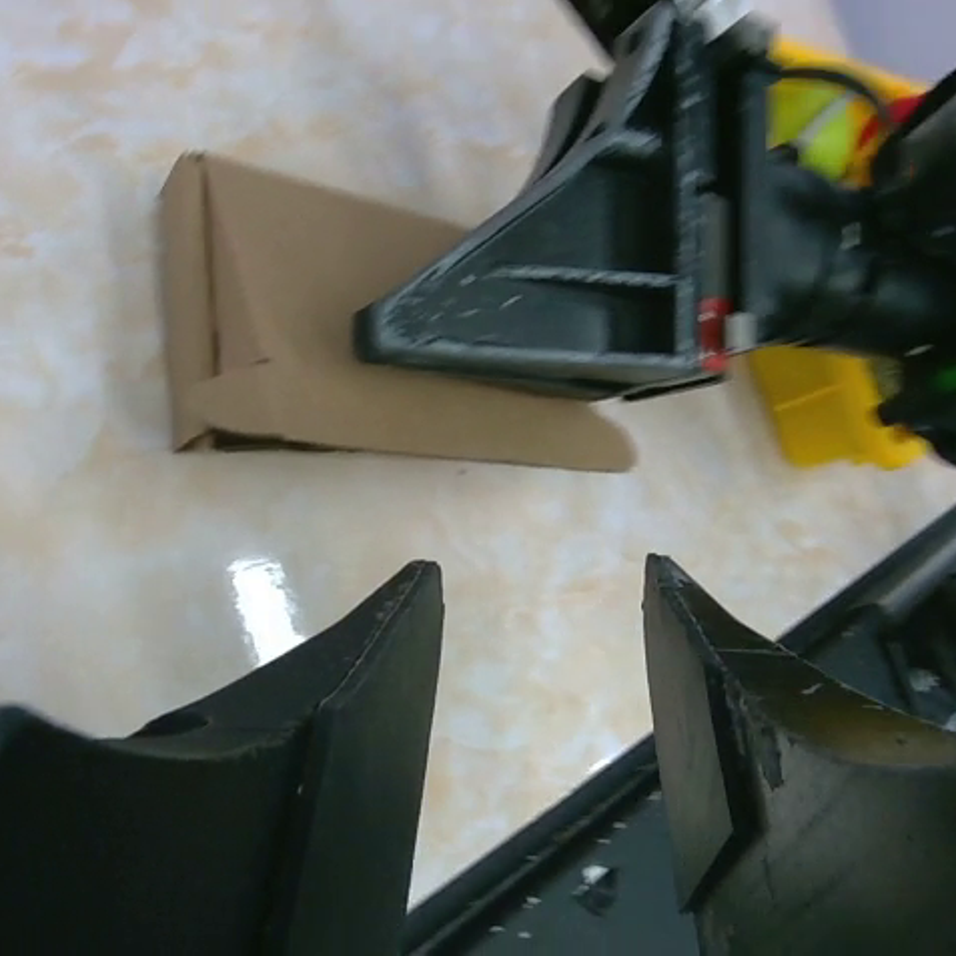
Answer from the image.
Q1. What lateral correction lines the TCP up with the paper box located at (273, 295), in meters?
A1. Looks like 0.067 meters to the left.

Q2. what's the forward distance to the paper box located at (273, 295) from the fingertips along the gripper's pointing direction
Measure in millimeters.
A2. Still 77 millimeters.

